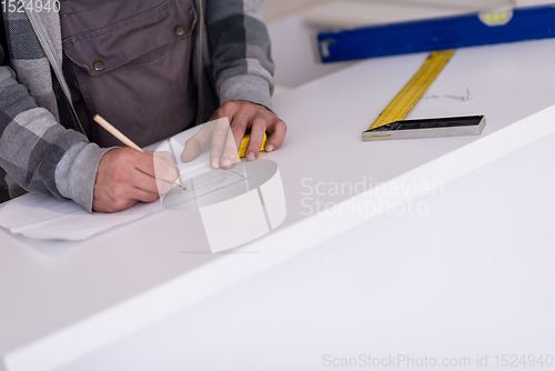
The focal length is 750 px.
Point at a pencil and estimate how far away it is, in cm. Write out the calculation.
Pixel: (123, 139)
Edges: (94, 116), (185, 189)
Span in the image = √((185 - 94)² + (189 - 116)²) = 117 px
True span ≈ 14.5 cm
Distance = focal length × true span / span in the image = 750 × 14.5 / 117 = 92.9 cm
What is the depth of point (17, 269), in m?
0.861
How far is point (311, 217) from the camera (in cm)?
83.5
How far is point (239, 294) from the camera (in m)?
0.864
